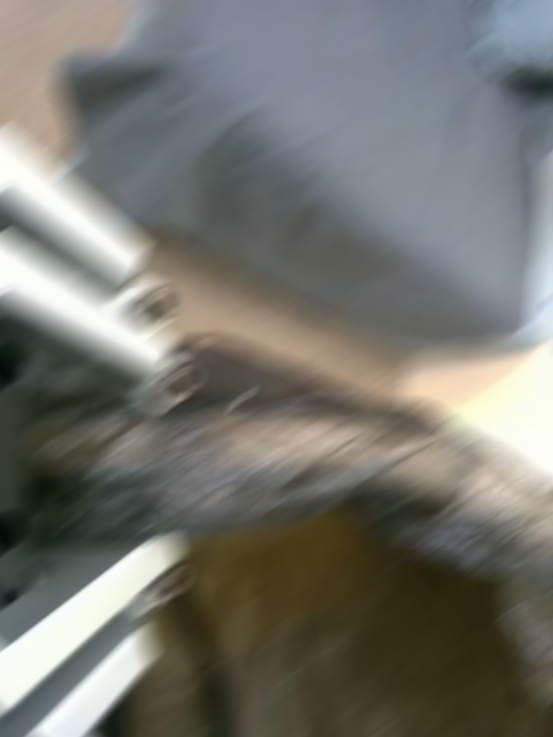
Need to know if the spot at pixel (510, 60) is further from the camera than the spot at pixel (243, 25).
Yes.
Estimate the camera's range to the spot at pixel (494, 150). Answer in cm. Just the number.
73.3
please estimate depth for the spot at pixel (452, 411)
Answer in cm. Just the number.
92.9
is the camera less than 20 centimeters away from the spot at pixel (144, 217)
No.
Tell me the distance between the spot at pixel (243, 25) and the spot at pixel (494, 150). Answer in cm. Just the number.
51.6
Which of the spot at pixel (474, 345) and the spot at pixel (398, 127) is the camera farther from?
spot at pixel (474, 345)
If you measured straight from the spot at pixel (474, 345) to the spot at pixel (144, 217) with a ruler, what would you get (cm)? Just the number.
62.4
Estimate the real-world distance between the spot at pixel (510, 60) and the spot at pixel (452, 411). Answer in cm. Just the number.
76.1
